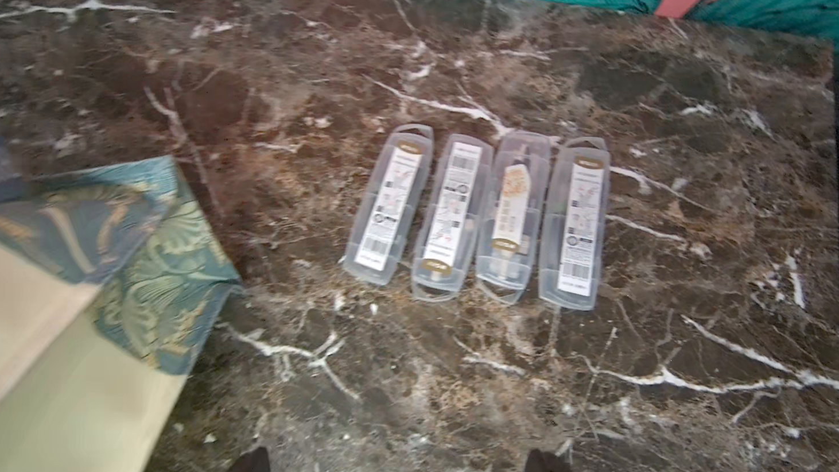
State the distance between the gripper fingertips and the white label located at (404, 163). 274 millimeters.
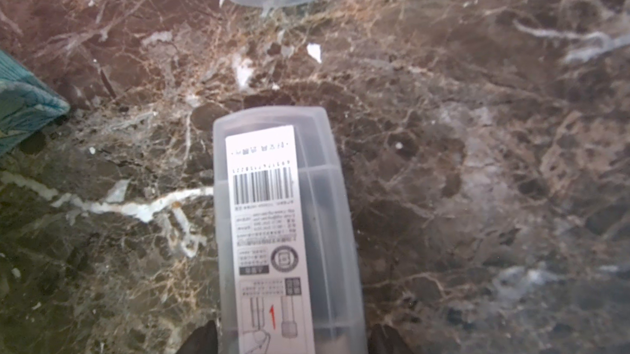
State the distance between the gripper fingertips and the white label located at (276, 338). 10 millimeters.
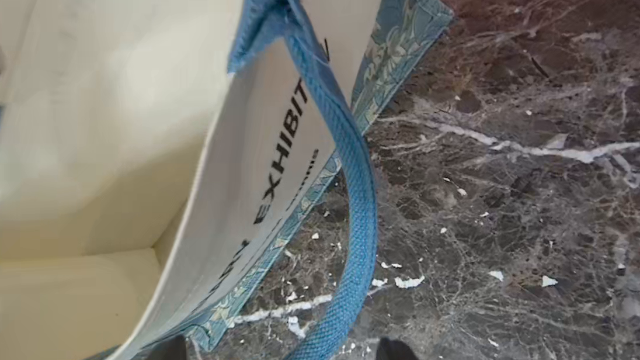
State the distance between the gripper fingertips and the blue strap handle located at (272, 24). 77 millimeters.
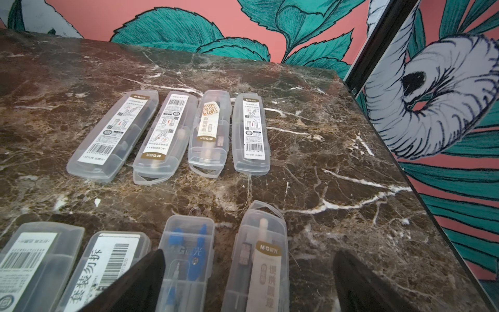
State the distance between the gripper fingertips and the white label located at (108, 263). 109 millimeters.
